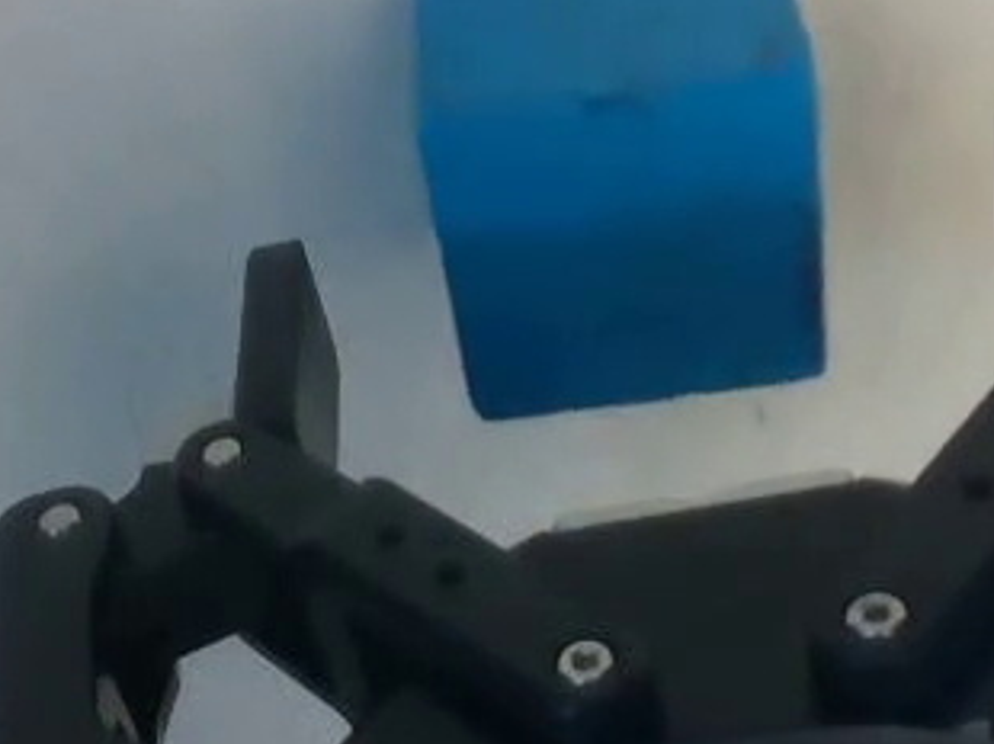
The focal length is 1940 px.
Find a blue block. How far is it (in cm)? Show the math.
Location: (617, 59)
Edges: (432, 185), (816, 128)
Size in pixels = sqrt((816 - 432)^2 + (185 - 128)^2) = 388 px
Physical size ≈ 4.7 cm
Distance = focal length * physical size / size in pixels = 1940 * 4.7 / 388 = 23.5 cm
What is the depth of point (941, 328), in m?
0.321
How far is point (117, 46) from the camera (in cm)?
29.0
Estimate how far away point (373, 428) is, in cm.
33.5
